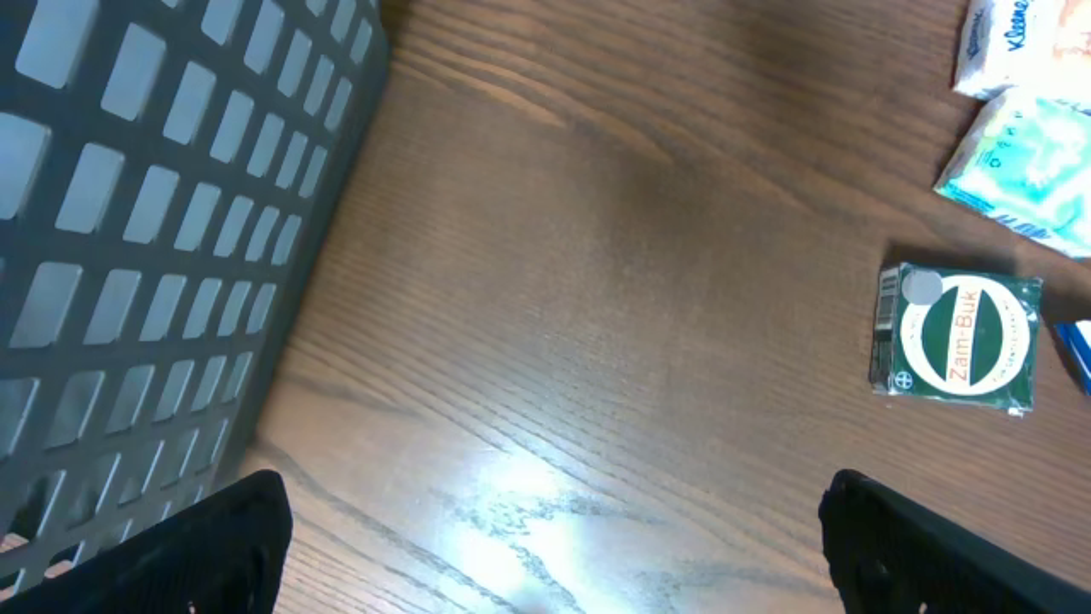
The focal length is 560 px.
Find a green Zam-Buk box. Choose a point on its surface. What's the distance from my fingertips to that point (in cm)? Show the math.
Where the fingertips would meet: pixel (543, 504), depth ≈ 9.5 cm
Green Zam-Buk box: pixel (957, 316), depth ≈ 25.6 cm
Forward = object depth − fingertip depth = 25.6 − 9.5 = 16.1 cm
Right of the fingertips ≈ 19.2 cm
Down from the fingertips ≈ -3.0 cm
Straight-line distance = √(forward² + right² + down²) = √(16.1² + 19.2² + (-3.0)²) = 25.2 cm
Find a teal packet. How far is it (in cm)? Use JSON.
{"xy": [1016, 173], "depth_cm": 25.2}
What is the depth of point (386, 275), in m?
0.32
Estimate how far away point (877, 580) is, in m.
0.08
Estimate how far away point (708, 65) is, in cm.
30.2
